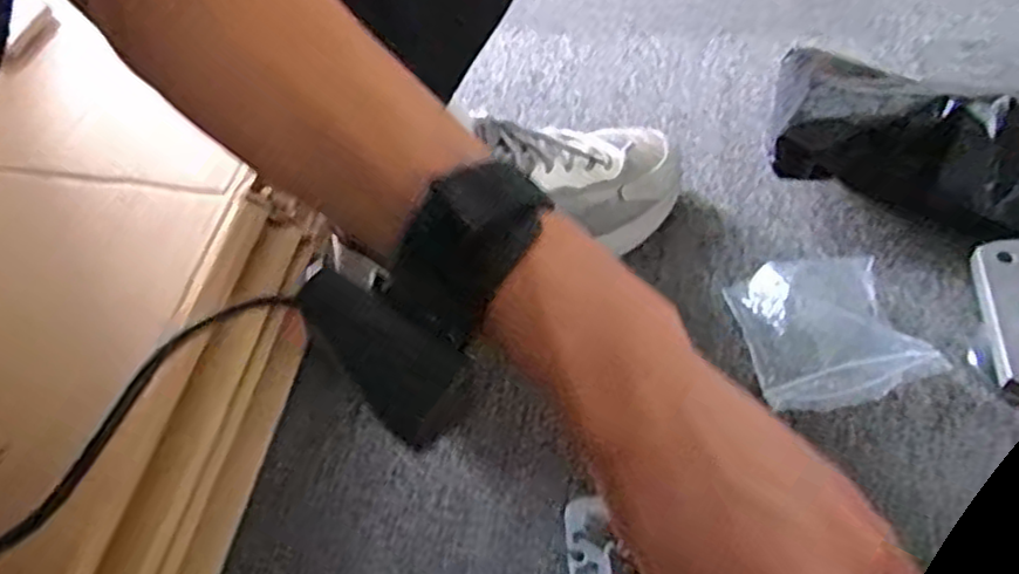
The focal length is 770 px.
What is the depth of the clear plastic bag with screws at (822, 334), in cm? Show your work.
Edge pixels: (770, 408), (932, 345)
True span ≈ 10.9 cm
Span in the image = √((932 − 770)² + (408 − 345)²) = 174 px
Depth = focal length × true span ÷ span in the image = 770 × 10.9 ÷ 174 = 48.2 cm
